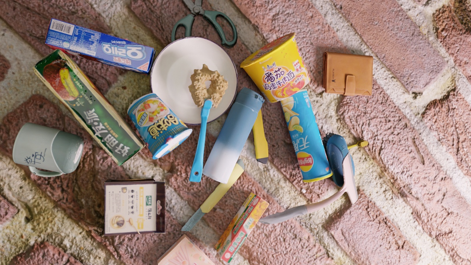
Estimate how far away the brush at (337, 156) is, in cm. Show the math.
Edge pixels: (328, 133), (342, 185)
Physical span parallel to the image plane ≈ 13.0 cm
Apparent span = √((342 - 328)² + (185 - 133)²) = 54 px
Focal length ≈ 340 px
Distance = focal length · physical span / apparent span = 340 · 13.0 / 54 = 81.9 cm
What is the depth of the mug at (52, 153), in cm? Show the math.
Edge pixels: (14, 143), (79, 161)
Physical span parallel to the image plane ≈ 13.6 cm
Apparent span = √((79 - 14)² + (161 - 143)²) = 67 px
Distance = focal length · physical span / apparent span = 340 · 13.6 / 67 = 69.0 cm
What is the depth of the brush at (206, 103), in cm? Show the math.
Edge pixels: (220, 74), (189, 180)
Physical span parallel to the image plane ≈ 23.8 cm
Apparent span = √((220 - 189)² + (180 - 74)²) = 110 px
Distance = focal length · physical span / apparent span = 340 · 23.8 / 110 = 73.6 cm
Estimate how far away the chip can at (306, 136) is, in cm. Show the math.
Edge pixels: (293, 94), (318, 180)
Physical span parallel to the image plane ≈ 21.2 cm
Apparent span = √((318 - 293)² + (180 - 94)²) = 90 px
Distance = focal length · physical span / apparent span = 340 · 21.2 / 90 = 80.1 cm
